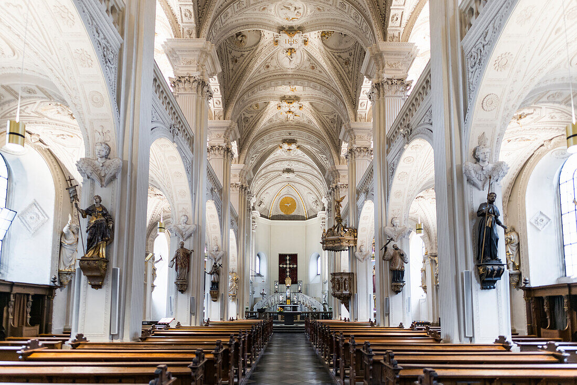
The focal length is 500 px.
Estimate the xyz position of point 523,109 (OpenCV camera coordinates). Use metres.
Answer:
(6.00, -2.11, 12.86)

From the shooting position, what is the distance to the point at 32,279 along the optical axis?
1516 centimetres

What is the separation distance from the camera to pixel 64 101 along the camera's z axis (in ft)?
36.4

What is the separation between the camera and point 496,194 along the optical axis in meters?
8.40

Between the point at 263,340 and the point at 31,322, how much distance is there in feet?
24.3

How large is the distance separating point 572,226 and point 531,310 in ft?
9.16

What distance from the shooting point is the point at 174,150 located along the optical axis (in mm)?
12828

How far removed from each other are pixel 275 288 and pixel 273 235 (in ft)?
15.2

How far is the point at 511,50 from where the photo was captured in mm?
7719

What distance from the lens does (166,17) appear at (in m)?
15.7

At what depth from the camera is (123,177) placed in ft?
28.2

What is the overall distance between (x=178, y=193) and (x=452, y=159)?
824 centimetres

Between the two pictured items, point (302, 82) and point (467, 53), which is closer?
point (467, 53)

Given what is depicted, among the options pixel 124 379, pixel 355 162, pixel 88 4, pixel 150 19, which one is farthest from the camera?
pixel 355 162

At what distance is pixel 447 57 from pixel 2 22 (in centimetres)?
772

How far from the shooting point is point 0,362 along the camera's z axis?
5445 mm

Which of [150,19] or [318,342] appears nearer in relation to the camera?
[150,19]

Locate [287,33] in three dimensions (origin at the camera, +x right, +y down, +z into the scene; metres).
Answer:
(-0.05, -6.10, 19.39)

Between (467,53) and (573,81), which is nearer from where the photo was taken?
(467,53)

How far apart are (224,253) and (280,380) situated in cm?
1215

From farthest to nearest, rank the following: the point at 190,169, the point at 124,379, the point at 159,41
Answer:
the point at 159,41 → the point at 190,169 → the point at 124,379

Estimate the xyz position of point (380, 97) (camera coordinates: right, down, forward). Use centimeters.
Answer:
(287, -299, 1584)

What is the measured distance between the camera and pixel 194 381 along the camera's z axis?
5.17m
